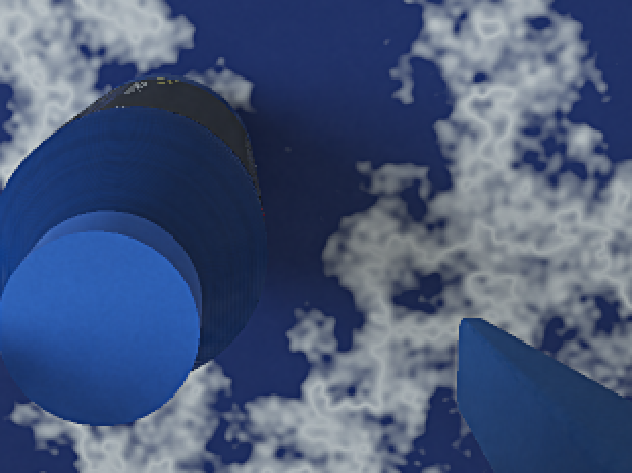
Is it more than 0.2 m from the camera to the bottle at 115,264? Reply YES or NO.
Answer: NO.
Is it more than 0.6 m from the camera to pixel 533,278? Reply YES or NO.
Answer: NO.
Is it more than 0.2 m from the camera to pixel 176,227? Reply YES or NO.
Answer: NO.
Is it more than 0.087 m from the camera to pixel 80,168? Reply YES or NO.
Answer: YES.
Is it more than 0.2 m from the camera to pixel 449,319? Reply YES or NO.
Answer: YES.
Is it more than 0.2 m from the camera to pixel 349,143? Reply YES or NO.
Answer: YES.
